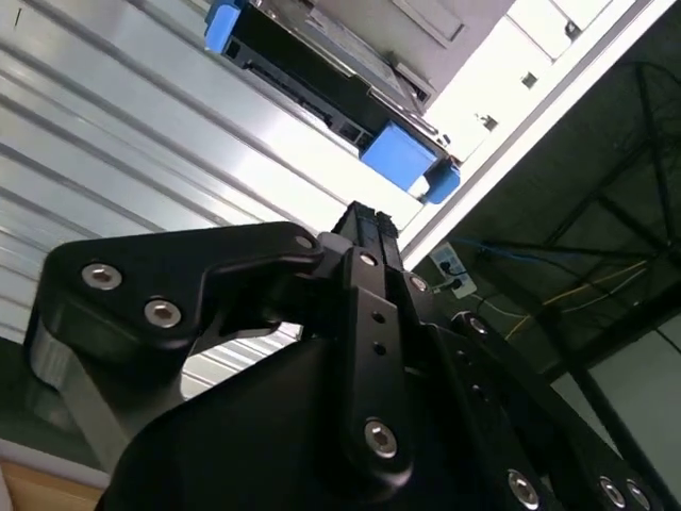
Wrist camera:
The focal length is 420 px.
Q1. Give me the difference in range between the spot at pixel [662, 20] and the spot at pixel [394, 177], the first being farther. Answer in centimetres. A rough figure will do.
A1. 84 cm

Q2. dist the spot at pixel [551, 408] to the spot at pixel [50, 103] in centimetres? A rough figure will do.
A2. 37 cm

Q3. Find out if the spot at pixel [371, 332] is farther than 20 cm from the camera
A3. no

